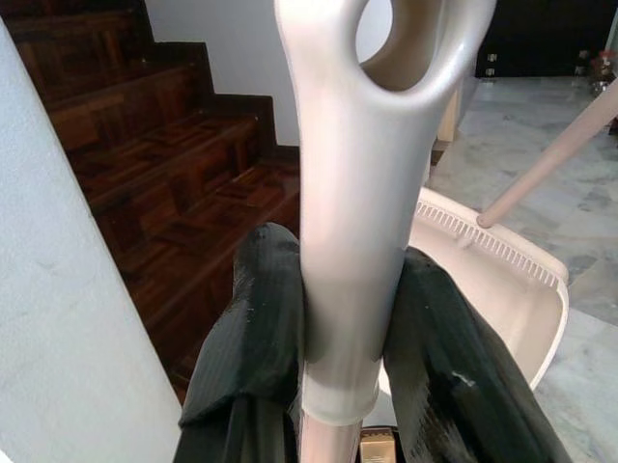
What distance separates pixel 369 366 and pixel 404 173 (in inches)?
1.96

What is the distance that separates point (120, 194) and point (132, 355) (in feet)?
1.928

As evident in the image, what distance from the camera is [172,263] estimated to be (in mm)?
873

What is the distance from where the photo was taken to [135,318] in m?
0.396

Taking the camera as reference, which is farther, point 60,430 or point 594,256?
point 594,256

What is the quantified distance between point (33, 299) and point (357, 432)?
29.2 cm

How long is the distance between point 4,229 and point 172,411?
289 mm

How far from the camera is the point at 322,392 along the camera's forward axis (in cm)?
9.5

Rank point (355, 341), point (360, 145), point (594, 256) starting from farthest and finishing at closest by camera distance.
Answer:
point (594, 256) > point (355, 341) > point (360, 145)

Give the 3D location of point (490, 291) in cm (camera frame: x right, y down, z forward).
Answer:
(21.3, 7.5, 47.3)

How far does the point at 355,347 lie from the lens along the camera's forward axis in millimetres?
86

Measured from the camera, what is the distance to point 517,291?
466 millimetres

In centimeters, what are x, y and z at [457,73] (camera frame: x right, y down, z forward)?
(2.2, -2.4, 6.1)

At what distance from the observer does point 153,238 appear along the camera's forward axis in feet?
3.182

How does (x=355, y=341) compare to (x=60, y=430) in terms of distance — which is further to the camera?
(x=60, y=430)

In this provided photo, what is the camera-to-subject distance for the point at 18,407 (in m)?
0.310

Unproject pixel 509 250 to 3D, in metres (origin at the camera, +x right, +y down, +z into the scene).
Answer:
(0.228, 0.024, 0.457)

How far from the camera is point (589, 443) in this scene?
2.609ft

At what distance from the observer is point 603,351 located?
96.7 cm

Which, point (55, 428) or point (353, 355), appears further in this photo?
point (55, 428)

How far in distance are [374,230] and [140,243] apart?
0.976 metres

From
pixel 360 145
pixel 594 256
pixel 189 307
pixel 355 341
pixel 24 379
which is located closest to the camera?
pixel 360 145

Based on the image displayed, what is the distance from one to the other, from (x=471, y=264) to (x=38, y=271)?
0.441 metres
